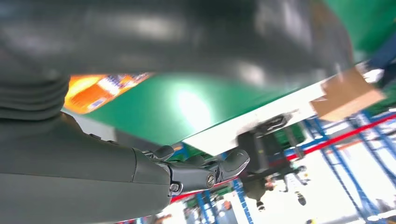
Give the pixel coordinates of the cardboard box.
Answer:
(347,95)

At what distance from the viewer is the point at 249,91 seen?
2.313 ft
